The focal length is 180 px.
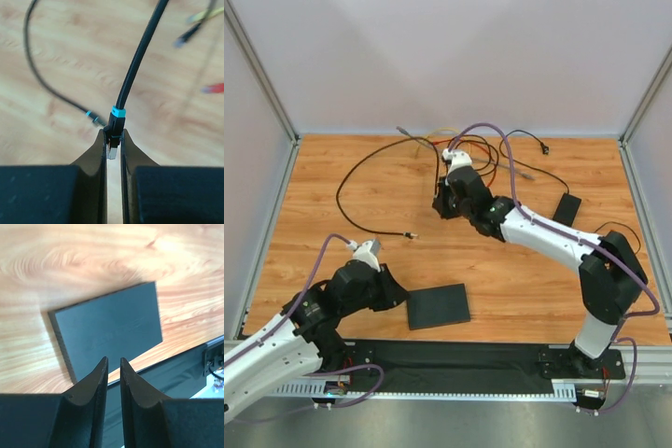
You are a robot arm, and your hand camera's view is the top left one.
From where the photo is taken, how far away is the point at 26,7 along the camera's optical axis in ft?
1.319

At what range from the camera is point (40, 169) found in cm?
3.5

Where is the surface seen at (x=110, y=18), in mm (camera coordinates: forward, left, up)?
(333, 3, 173)

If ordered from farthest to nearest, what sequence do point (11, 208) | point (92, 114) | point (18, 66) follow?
point (18, 66), point (92, 114), point (11, 208)

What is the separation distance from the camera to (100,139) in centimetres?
12.2

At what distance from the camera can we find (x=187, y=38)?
0.286m

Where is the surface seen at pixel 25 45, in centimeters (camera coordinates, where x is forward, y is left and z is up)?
(38.9, 18.5, 14.2)

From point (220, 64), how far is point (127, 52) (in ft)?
0.487

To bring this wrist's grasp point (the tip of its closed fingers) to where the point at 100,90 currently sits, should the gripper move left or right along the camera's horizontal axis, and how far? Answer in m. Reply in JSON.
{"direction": "left", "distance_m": 0.024}

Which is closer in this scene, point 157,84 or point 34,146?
point 157,84

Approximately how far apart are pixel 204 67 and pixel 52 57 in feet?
0.921

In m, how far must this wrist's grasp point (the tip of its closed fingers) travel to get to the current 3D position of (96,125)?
0.171

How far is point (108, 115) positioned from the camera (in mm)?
314

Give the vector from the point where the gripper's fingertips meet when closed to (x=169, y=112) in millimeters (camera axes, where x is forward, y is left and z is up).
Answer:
(134, -88, 19)

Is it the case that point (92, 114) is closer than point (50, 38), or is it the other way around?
point (92, 114)

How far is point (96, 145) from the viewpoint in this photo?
0.356ft

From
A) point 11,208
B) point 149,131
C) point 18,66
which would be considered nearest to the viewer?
point 11,208

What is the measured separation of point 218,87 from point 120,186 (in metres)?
0.217

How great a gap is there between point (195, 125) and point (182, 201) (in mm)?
265

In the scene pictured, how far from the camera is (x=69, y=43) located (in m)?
0.355

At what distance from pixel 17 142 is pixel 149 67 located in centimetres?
29.4

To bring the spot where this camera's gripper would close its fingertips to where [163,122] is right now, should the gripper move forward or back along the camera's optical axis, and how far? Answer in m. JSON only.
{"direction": "forward", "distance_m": 0.135}

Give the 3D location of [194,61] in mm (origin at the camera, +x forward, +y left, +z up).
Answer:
(279, -130, 79)

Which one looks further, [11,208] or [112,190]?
[112,190]

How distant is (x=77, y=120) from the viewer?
330mm

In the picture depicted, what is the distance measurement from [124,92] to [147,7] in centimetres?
26.2

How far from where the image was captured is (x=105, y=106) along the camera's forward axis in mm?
317
